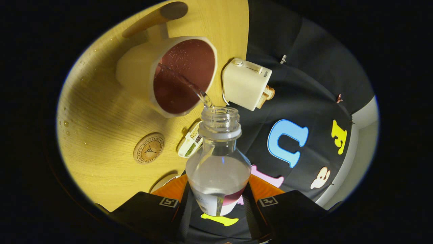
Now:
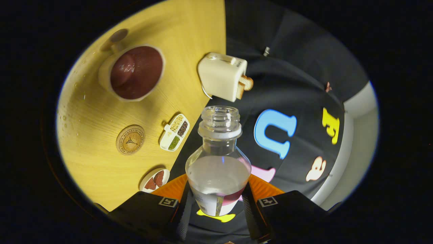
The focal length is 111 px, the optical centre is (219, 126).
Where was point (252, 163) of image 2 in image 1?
[261, 170]
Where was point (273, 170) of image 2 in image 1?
[282, 178]
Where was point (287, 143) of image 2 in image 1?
[297, 153]
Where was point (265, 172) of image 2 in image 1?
[274, 180]
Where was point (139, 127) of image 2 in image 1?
[160, 135]
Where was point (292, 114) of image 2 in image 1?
[305, 124]
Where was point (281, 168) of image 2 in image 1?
[289, 177]
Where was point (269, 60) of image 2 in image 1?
[285, 69]
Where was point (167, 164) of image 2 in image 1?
[180, 169]
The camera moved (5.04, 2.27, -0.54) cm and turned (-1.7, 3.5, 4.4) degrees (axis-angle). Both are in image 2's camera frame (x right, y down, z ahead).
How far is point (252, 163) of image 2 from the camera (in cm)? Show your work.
Match in image 1: (261, 170)
Lens distortion: too large to triangulate
Depth by eye ≈ 62.0 cm
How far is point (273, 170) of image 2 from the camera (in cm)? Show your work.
Match in image 1: (282, 178)
Lens distortion: too large to triangulate
Depth by eye ≈ 60.4 cm
